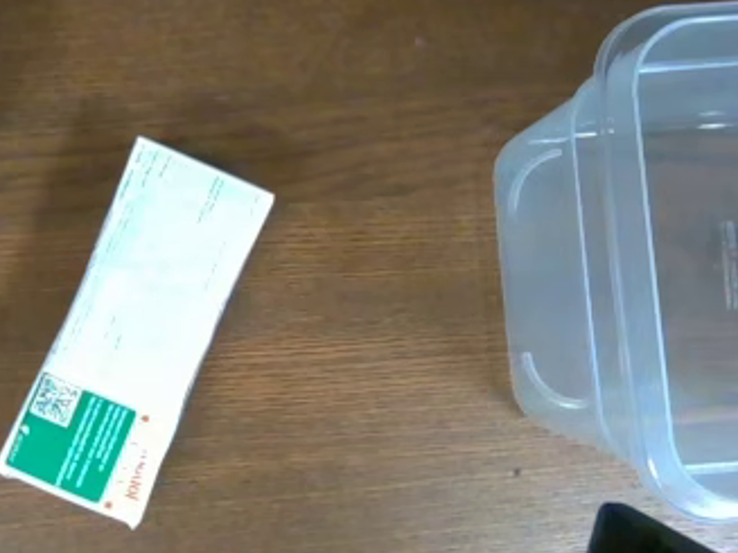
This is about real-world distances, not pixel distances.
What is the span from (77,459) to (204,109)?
136mm

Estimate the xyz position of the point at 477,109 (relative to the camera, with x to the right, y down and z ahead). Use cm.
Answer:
(4.1, -6.5, 30.0)

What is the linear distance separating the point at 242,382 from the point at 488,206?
11.7cm

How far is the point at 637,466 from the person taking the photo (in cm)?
19.4

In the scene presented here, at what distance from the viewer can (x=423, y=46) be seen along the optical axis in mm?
297

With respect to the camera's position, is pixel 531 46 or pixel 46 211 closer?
pixel 46 211

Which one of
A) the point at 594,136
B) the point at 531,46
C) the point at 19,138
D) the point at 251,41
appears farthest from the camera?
the point at 531,46

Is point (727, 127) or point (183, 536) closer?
point (183, 536)

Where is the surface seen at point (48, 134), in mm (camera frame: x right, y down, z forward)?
(-119, -53, 258)

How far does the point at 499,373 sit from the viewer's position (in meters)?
0.29

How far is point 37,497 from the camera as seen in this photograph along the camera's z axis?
0.812 ft

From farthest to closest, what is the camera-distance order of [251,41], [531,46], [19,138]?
[531,46], [251,41], [19,138]

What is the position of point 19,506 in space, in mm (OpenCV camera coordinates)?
(-126, 83, 246)

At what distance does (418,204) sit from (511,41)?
0.250ft

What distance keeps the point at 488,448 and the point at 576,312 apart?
0.259 feet

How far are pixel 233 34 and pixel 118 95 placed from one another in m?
0.05

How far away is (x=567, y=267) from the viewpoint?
0.803ft

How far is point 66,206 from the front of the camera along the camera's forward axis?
25.8 cm

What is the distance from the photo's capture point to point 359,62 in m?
0.29

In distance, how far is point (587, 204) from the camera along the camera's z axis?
0.21 m

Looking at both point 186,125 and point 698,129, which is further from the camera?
point 698,129

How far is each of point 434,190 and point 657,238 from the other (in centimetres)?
9.1

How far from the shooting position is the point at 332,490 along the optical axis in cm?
27.4
